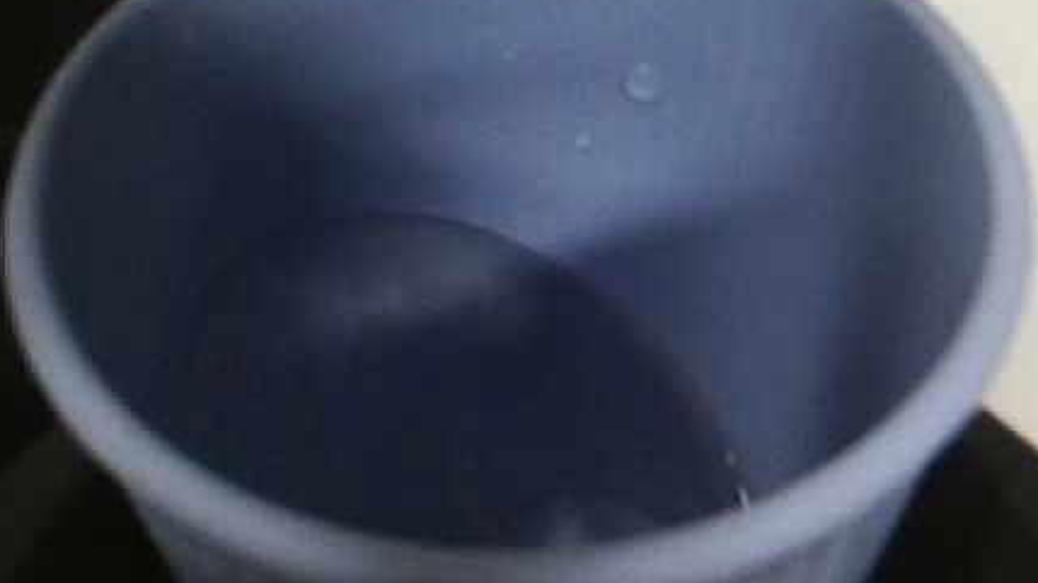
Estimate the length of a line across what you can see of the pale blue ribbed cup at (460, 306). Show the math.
Real span ≈ 6.7 cm
Endpoints: (13, 306), (1019, 306)
Span in the image = 1019 − 13 = 1006 px
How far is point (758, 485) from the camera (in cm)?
13.3
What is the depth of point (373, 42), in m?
0.123
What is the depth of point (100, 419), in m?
0.073
